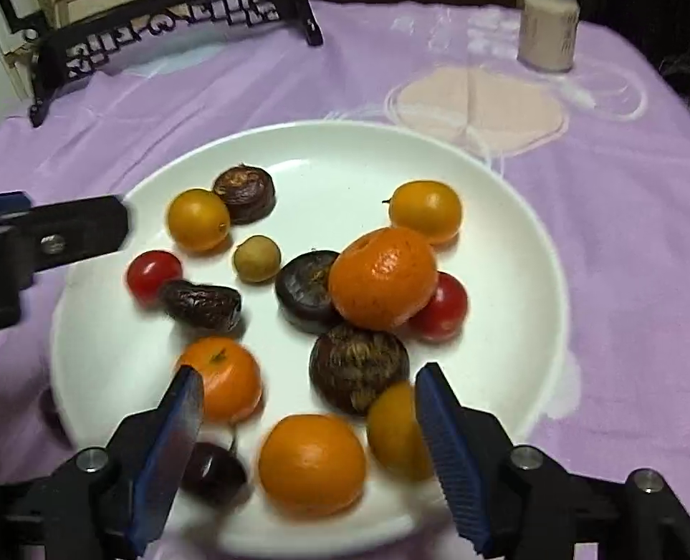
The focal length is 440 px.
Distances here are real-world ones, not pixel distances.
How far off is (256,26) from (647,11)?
2.44m

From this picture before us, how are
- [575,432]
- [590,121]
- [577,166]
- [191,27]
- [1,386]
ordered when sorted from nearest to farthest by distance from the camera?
[575,432], [1,386], [577,166], [590,121], [191,27]

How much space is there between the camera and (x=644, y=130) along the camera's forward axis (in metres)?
0.31

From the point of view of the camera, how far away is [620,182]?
271 millimetres

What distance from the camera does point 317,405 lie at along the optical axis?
0.19 m

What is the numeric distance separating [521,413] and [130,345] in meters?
0.19

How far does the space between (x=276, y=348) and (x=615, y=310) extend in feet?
0.59

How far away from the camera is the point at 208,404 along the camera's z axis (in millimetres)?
166

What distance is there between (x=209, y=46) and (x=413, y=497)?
570 mm

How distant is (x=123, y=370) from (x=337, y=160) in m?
0.18

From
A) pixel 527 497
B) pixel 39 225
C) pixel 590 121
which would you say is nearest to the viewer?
pixel 527 497

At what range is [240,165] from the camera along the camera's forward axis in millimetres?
273

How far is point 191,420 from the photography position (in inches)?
4.19

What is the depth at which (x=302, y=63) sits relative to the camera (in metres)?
0.44

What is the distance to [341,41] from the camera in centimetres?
46.5

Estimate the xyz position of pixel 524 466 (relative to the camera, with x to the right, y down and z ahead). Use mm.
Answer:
(35, 36, 75)

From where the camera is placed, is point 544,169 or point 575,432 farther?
point 544,169

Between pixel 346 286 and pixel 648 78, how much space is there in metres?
0.47

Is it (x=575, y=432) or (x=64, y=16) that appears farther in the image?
(x=64, y=16)

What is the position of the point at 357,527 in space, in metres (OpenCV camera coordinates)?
(0.006, 0.084, 0.133)

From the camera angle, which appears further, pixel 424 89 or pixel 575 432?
pixel 424 89

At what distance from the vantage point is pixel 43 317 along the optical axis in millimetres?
231

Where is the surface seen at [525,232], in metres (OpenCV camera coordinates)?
(0.094, -0.024, 0.214)
